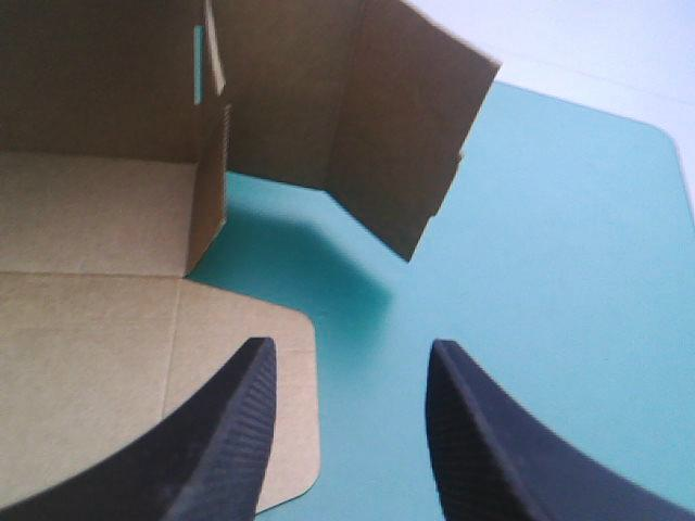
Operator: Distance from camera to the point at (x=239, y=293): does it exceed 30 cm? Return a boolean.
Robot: True
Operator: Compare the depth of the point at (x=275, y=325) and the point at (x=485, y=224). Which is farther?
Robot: point at (x=485, y=224)
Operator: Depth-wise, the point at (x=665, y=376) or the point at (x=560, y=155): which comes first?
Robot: point at (x=665, y=376)
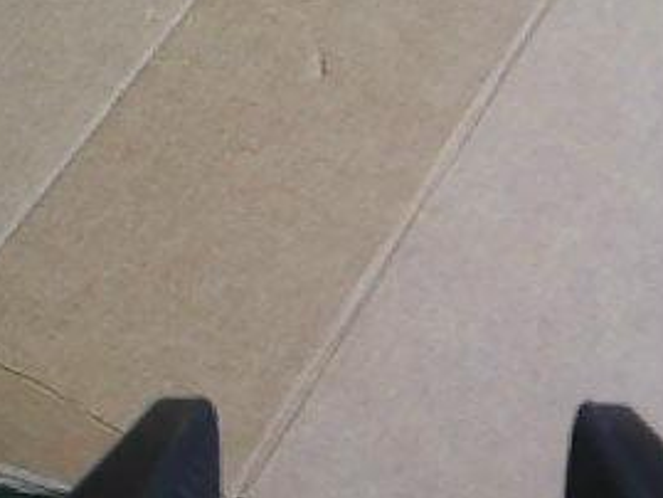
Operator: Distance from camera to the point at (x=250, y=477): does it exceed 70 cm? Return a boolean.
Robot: False
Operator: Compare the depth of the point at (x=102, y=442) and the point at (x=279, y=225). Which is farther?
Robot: point at (x=279, y=225)
